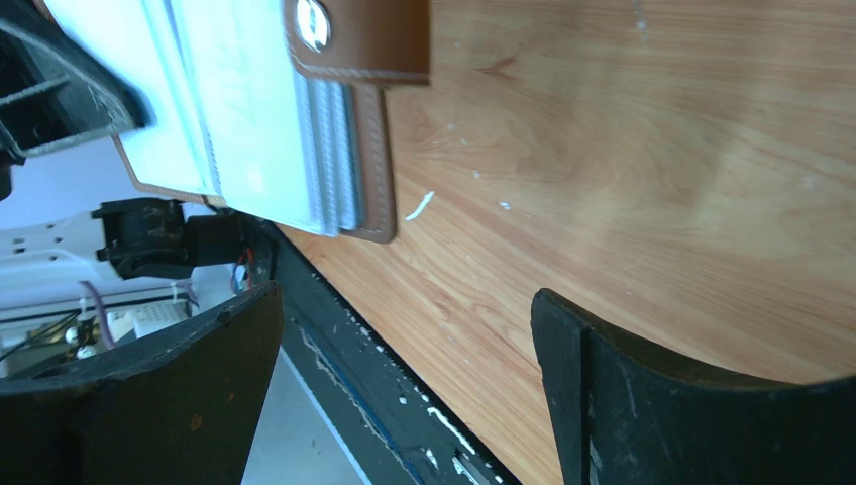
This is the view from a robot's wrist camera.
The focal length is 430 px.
**how far forward along the approach axis is the leather cover at (376, 53) relative to the finger tips**
2.4 centimetres

**What's the left-right separation from the fingertips to the leather cover at (376, 53)?**
Left: 0.6 centimetres

